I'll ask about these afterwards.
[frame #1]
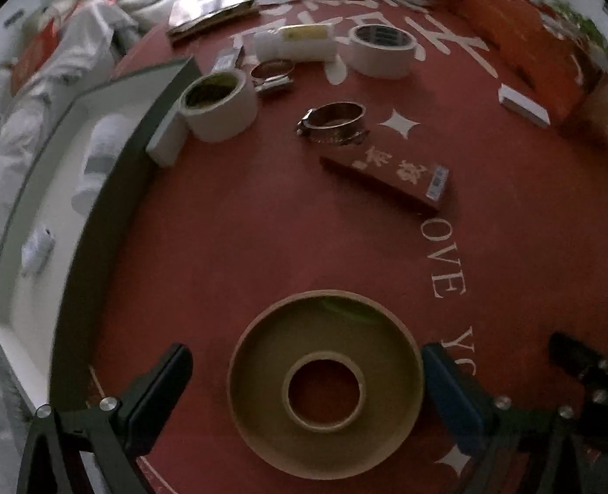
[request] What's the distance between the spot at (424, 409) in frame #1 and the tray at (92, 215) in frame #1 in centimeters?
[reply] approximately 20.8 centimetres
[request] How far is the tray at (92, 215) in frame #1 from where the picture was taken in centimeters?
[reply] approximately 12.1 centimetres
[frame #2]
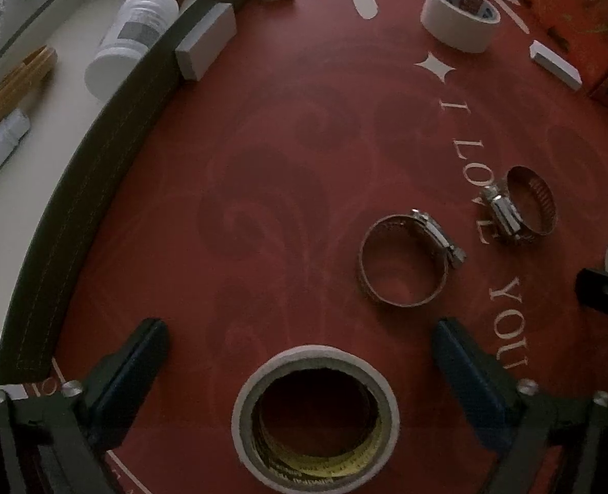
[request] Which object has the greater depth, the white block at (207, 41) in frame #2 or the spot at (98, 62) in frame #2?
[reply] the white block at (207, 41) in frame #2
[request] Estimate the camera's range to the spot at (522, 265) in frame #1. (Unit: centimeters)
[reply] approximately 12.0 centimetres
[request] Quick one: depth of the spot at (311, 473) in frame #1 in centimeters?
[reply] approximately 8.6 centimetres
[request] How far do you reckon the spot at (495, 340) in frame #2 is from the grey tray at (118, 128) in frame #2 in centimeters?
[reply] approximately 18.9 centimetres
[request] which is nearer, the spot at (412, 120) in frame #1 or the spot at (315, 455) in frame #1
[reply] the spot at (315, 455) in frame #1
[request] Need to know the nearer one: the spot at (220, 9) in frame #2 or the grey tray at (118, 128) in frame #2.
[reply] the grey tray at (118, 128) in frame #2
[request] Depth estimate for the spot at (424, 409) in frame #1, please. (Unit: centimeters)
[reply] approximately 10.3 centimetres
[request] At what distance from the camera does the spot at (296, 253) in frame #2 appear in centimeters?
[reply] approximately 12.4 centimetres
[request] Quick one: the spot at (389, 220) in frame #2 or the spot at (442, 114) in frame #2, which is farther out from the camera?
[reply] the spot at (442, 114) in frame #2
